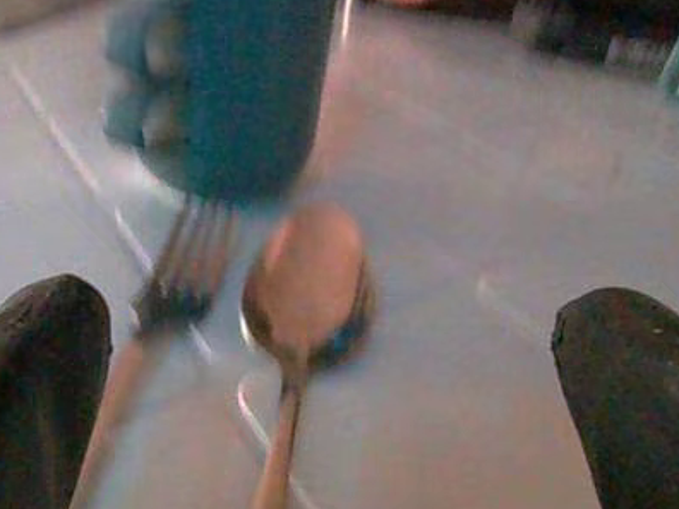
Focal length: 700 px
| 3D distance between the point at (321, 386) and the point at (276, 403) (centimeters) | 1.4 |
| depth to the point at (446, 280) (centimeters) | 24.8 |
| the point at (276, 403) depth from viewpoint (centimeters) | 17.3 |
| sensor-to-point at (30, 161) distance (centimeters) | 28.6 |
| larger camera distance the point at (621, 324) or the point at (321, 386) | point at (321, 386) |
| the point at (38, 302) z distance from camera (centimeters) | 8.5 |
